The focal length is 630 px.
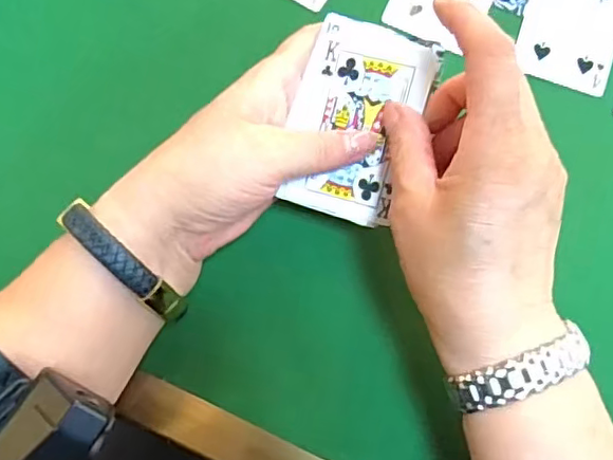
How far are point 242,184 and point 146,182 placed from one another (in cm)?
4.3

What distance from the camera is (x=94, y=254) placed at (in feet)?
0.887

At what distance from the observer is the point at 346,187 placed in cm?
32.2

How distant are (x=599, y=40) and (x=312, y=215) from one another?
21.1 cm

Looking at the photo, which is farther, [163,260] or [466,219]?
[163,260]

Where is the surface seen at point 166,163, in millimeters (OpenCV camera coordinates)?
(-63, -30, 282)

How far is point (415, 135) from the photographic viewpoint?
0.961 feet

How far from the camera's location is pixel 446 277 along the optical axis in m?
0.260

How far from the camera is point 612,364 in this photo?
349 mm

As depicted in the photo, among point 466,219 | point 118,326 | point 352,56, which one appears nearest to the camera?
point 466,219

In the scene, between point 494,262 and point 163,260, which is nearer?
point 494,262

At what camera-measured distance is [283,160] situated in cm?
29.0

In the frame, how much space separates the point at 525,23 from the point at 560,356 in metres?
0.218

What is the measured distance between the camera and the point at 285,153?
291mm

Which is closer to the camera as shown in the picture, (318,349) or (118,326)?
(118,326)

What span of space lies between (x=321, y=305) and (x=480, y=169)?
124 mm

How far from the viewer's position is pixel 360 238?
0.338 m

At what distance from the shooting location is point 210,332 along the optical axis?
33.6 cm

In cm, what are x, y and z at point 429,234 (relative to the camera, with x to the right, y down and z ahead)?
(5.1, 0.2, 26.3)

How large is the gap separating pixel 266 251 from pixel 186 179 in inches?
3.08

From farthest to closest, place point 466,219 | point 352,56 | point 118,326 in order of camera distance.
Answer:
point 352,56 > point 118,326 > point 466,219

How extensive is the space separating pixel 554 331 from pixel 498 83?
110mm

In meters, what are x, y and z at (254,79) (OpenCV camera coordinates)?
(-0.025, -0.071, 0.296)
